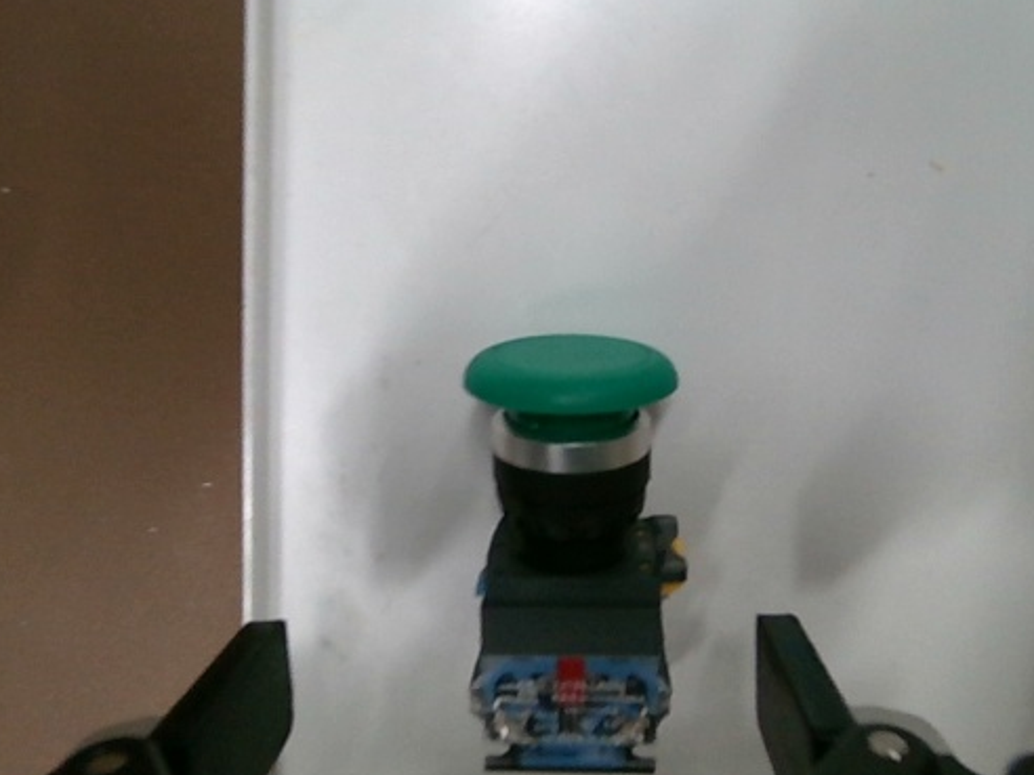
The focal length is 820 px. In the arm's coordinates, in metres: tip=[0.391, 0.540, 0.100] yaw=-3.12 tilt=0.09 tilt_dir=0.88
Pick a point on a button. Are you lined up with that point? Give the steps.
Button: at (570, 545)
Spot straight below the gripper: (523, 635)
Offset right in the picture ≈ 0.011 m
Offset up in the picture ≈ 0.026 m
Picture right, in the arm's axes = (cos(yaw), sin(yaw)) = (cos(-3.12), sin(-3.12)) = (-1.000, -0.022)
Picture up, in the arm's axes = (-sin(yaw), cos(yaw)) = (0.022, -1.000)
Move = offset right · picture right + offset up · picture up = 0.011 · (-1.000, -0.022) + 0.026 · (0.022, -1.000) = (-0.010, -0.026) m
Target = tip + move = (0.391, 0.540) + (-0.010, -0.026) = (0.381, 0.514) m
Length of the move = √((-0.010)² + (-0.026)²) = 0.028 m
Lined up (within 0.02 m)? 0.028 ≥ 0.02, so no
